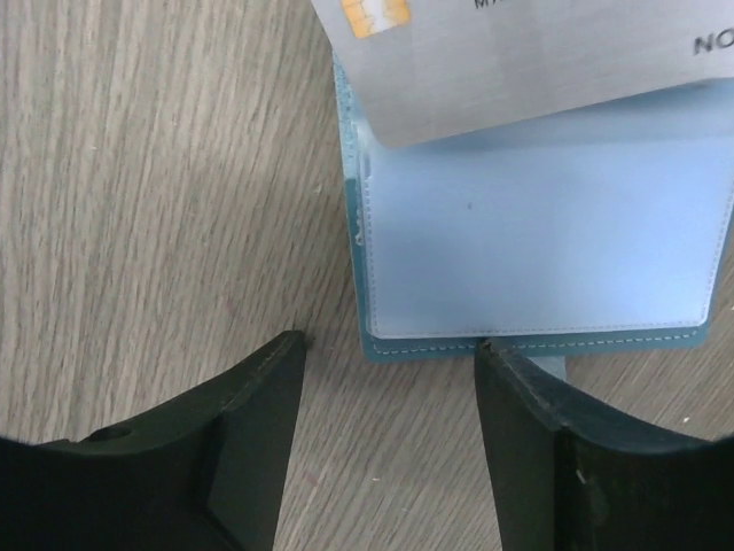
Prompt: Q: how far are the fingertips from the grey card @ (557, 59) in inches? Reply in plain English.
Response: I'd put it at 3.4 in.

